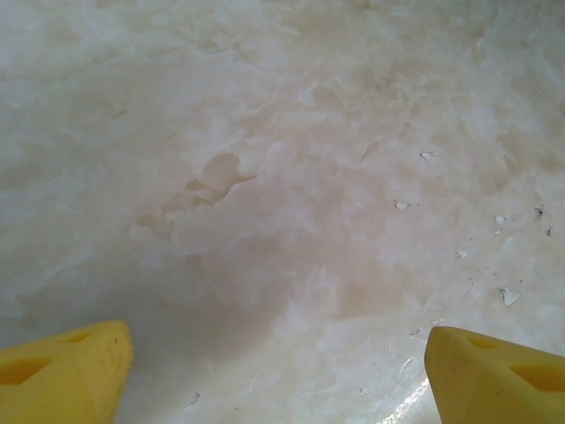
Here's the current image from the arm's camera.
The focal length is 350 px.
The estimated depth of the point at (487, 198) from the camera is 26 centimeters.
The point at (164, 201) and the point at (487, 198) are 24 centimeters apart.
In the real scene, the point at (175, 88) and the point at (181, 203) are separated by 9 centimeters, point to point.
